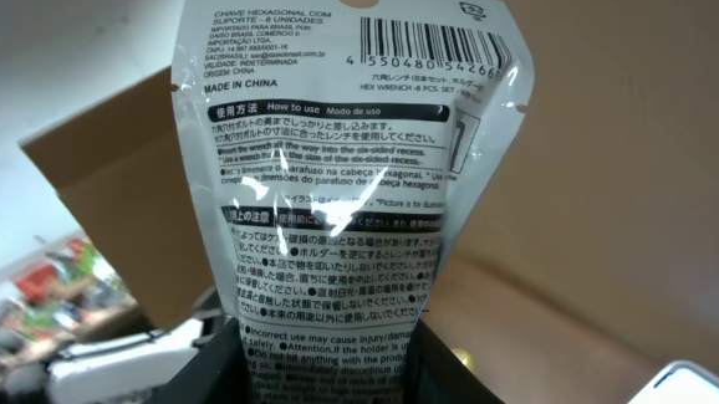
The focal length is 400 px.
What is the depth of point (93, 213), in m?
0.997
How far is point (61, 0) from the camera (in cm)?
191.6
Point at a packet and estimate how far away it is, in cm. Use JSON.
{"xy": [348, 117], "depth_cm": 7.6}
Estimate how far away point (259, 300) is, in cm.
7.6
